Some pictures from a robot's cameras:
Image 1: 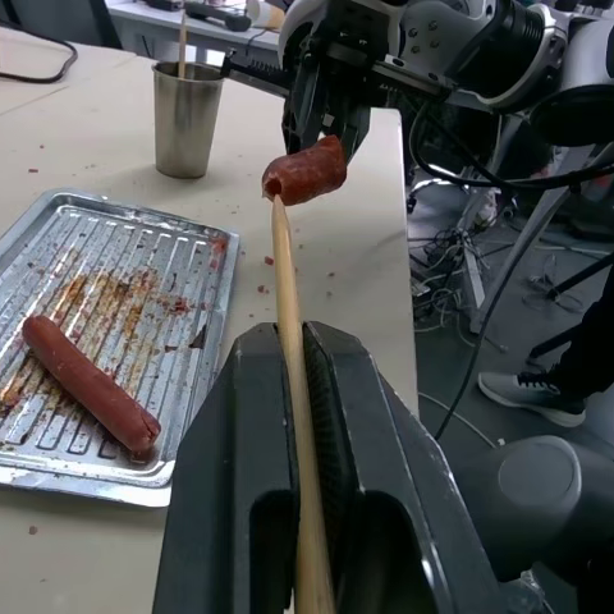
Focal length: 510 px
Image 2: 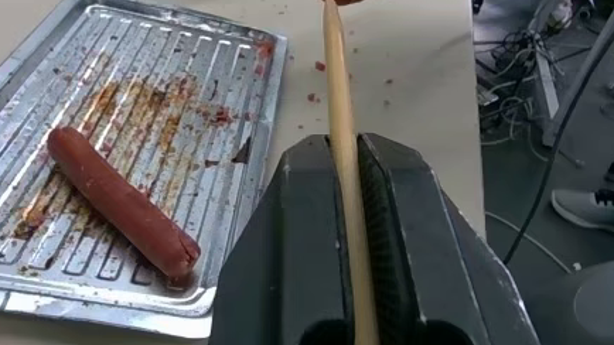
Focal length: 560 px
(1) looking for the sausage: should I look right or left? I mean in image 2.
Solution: left
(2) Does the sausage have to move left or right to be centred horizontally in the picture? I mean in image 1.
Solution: right
